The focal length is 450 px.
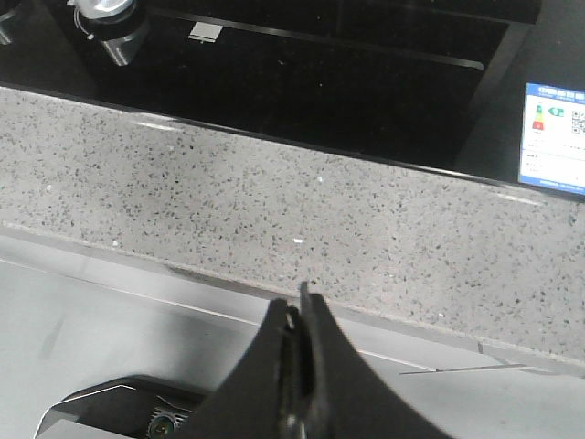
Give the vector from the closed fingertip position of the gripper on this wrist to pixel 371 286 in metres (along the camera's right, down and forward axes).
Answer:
(0.040, 0.009, 0.120)

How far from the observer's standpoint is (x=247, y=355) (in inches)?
3.36

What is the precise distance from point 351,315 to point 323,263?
30 millimetres

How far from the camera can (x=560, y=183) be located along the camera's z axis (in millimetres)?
246

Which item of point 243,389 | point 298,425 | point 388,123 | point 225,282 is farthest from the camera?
point 388,123

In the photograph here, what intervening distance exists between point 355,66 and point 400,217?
10.0 cm

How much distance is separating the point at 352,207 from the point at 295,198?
3.2cm

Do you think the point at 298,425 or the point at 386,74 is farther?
the point at 386,74

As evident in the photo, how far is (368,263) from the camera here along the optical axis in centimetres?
24.1

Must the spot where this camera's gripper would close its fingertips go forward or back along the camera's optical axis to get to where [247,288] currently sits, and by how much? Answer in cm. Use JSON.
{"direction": "forward", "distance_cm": 12.6}

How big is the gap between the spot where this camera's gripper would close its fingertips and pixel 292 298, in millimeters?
122

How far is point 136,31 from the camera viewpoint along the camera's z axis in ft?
0.972

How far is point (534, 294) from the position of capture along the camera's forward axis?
0.231m

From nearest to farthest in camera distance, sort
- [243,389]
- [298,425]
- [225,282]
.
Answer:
[243,389], [298,425], [225,282]

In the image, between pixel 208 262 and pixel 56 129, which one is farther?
pixel 56 129

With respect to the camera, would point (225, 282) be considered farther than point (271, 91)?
No

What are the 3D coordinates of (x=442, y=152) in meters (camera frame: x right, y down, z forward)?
(0.087, -0.032, 0.257)

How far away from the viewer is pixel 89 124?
27.7 cm

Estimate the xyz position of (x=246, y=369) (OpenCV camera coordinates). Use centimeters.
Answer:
(-0.8, 2.9, 8.1)

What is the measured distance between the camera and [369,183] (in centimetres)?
25.7

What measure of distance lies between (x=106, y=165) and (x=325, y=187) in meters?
0.130

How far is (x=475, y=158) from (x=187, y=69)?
18.1cm

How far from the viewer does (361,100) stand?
0.271 metres

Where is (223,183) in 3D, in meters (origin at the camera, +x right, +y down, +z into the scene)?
(-0.038, -0.015, 0.261)

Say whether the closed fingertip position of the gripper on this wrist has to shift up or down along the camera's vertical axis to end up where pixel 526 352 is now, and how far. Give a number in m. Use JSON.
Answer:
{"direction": "down", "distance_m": 0.038}

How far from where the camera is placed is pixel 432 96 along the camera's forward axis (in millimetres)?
270

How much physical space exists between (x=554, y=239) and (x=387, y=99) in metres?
0.120
